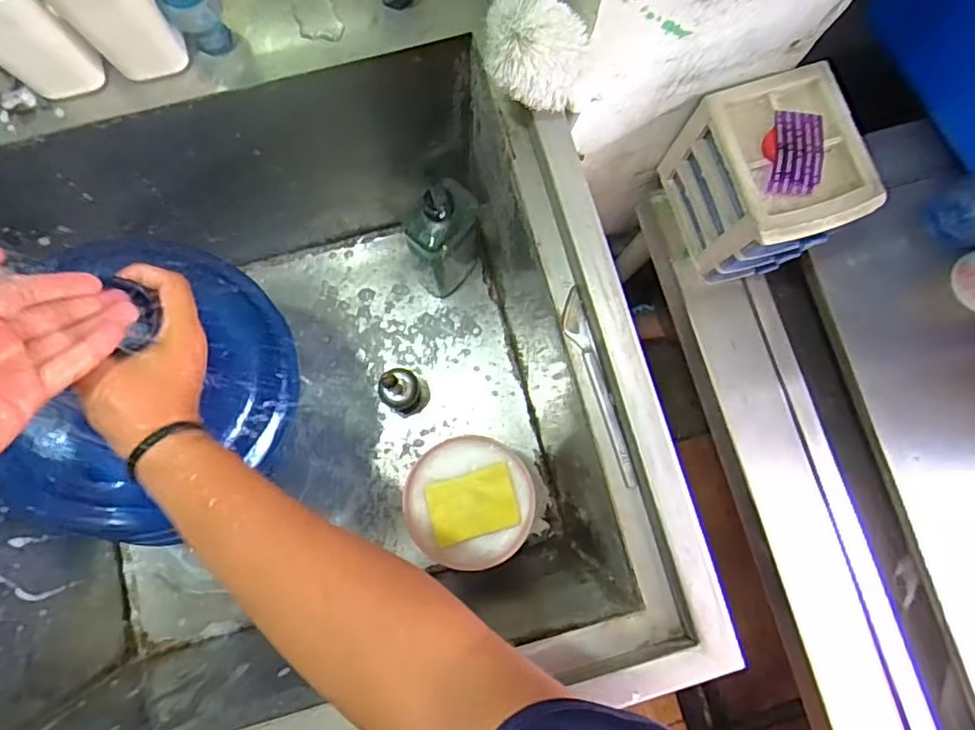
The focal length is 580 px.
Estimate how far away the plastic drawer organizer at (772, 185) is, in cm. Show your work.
Edge pixels: (673, 212), (859, 130)
Physical size ≈ 22.6 cm
Apparent size = √((859 − 673)² + (212 − 130)²) = 203 px
Depth = focal length × physical size / apparent size = 580 × 22.6 / 203 = 64.6 cm
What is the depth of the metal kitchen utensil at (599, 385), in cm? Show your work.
Edge pixels: (567, 294), (627, 488)
Physical size ≈ 16.5 cm
Apparent size = √((627 − 567)² + (488 − 294)²) = 203 px
Depth = focal length × physical size / apparent size = 580 × 16.5 / 203 = 47.1 cm
